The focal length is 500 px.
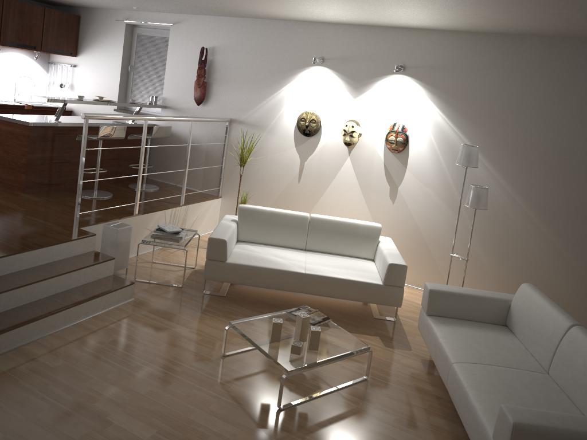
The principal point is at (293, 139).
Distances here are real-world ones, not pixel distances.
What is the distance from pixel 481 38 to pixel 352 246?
2499 mm

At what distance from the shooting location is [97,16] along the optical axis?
7.58m

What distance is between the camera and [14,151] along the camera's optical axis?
5538 millimetres

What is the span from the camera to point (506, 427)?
7.61ft

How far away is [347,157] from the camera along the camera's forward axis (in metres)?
5.83

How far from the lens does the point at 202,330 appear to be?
3921 millimetres

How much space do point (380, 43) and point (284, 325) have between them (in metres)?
3.31

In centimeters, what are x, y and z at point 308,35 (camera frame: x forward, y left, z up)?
(603, -18, 125)

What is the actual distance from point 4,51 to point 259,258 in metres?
5.42

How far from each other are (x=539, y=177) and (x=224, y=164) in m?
3.72

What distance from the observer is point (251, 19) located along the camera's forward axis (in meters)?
6.38

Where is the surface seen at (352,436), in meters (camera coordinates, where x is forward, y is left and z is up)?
(2.91, -0.34, -1.72)

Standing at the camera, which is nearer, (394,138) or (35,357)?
(35,357)

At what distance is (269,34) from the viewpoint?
6.27m

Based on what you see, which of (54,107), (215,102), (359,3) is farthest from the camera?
(54,107)

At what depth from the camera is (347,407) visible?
318cm

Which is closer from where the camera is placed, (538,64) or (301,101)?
(538,64)

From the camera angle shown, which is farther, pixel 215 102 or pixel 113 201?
pixel 215 102

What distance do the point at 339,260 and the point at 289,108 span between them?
2.11 meters

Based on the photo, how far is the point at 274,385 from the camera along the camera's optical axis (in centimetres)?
331

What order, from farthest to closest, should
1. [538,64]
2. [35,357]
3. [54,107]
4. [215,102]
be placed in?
[54,107]
[215,102]
[538,64]
[35,357]

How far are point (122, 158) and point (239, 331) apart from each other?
153 inches

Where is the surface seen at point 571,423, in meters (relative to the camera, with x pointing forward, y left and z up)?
(2.33, -1.29, -1.31)
